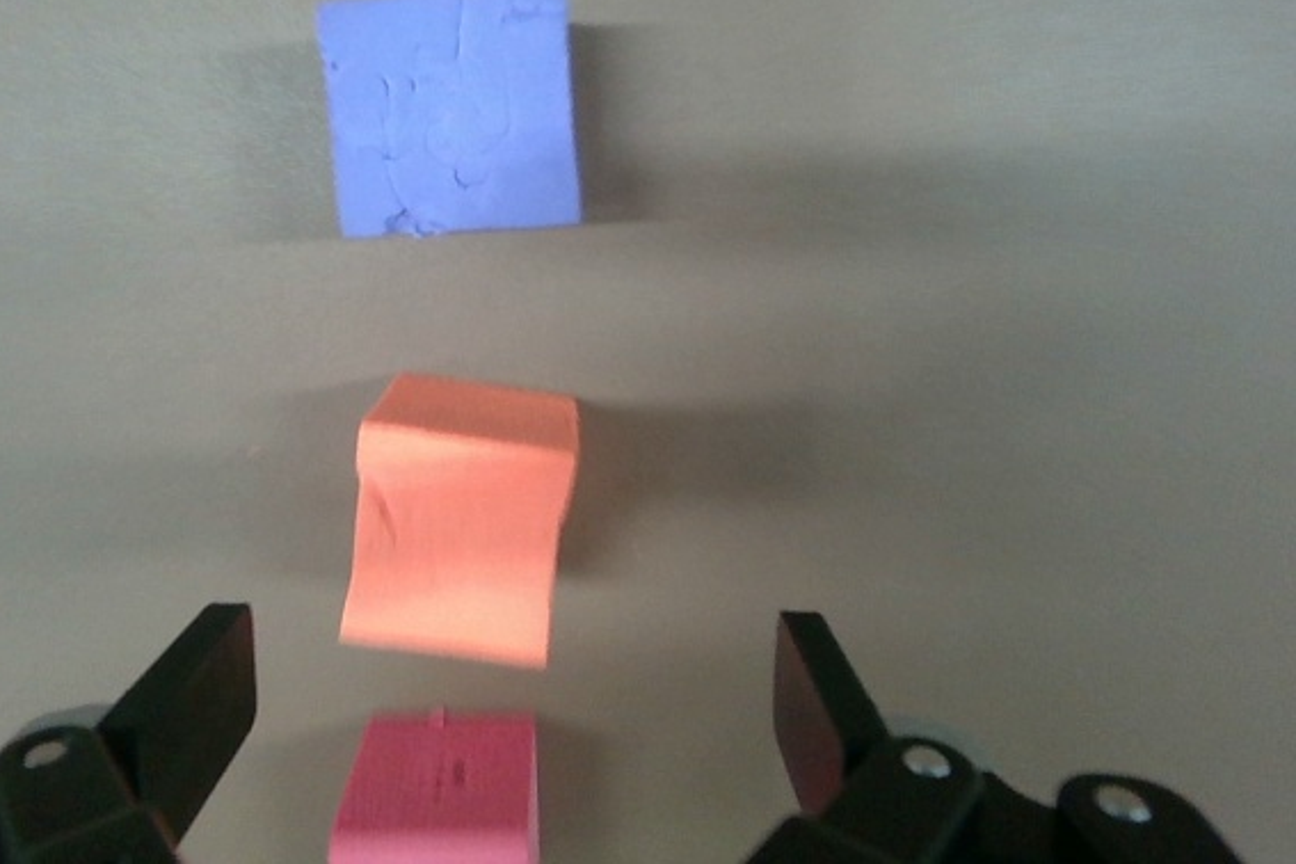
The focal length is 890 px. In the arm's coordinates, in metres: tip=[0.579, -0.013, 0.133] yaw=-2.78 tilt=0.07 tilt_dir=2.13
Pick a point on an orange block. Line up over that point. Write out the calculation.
Orange block: at (458, 513)
Where the gripper would land: (530, 512)
Gap right in the picture ≈ -0.019 m
Gap up in the picture ≈ 0.000 m
Picture right, in the arm's axes = (cos(yaw), sin(yaw)) = (cos(-2.78), sin(-2.78)) = (-0.935, -0.354)
Picture up, in the arm's axes = (-sin(yaw), cos(yaw)) = (0.354, -0.935)
Move = gap right × picture right + gap up × picture up = -0.019 × (-0.935, -0.354) + 0.000 × (0.354, -0.935) = (0.018, 0.007) m
New position = tip + move = (0.579, -0.013) + (0.018, 0.007) = (0.597, -0.006) m
Length of the move = √(0.018² + 0.007²) = 0.019 m
Lined up before moving (within 0.02 m)? 0.019 < 0.02, so yes
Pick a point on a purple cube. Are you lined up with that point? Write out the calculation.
Purple cube: at (451, 110)
Where the gripper would land: (530, 512)
Gap right in the picture ≈ -0.017 m
Gap up in the picture ≈ 0.106 m
Picture right, in the arm's axes = (cos(yaw), sin(yaw)) = (cos(-2.78), sin(-2.78)) = (-0.935, -0.354)
Picture up, in the arm's axes = (-sin(yaw), cos(yaw)) = (0.354, -0.935)
Move = gap right × picture right + gap up × picture up = -0.017 × (-0.935, -0.354) + 0.106 × (0.354, -0.935) = (0.053, -0.093) m
New position = tip + move = (0.579, -0.013) + (0.053, -0.093) = (0.632, -0.106) m
Length of the move = √(0.053² + (-0.093)²) = 0.107 m
Lined up (within 0.02 m)? 0.107 ≥ 0.02, so no
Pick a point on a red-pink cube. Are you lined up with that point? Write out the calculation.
Red-pink cube: at (435, 796)
Where the gripper would land: (530, 512)
Gap right in the picture ≈ -0.034 m
Gap up in the picture ≈ -0.103 m
Picture right, in the arm's axes = (cos(yaw), sin(yaw)) = (cos(-2.78), sin(-2.78)) = (-0.935, -0.354)
Picture up, in the arm's axes = (-sin(yaw), cos(yaw)) = (0.354, -0.935)
Move = gap right × picture right + gap up × picture up = -0.034 × (-0.935, -0.354) + (-0.103) × (0.354, -0.935) = (-0.005, 0.108) m
New position = tip + move = (0.579, -0.013) + (-0.005, 0.108) = (0.574, 0.095) m
Length of the move = √((-0.005)² + 0.108²) = 0.108 m
Lined up (within 0.02 m)? 0.108 ≥ 0.02, so no
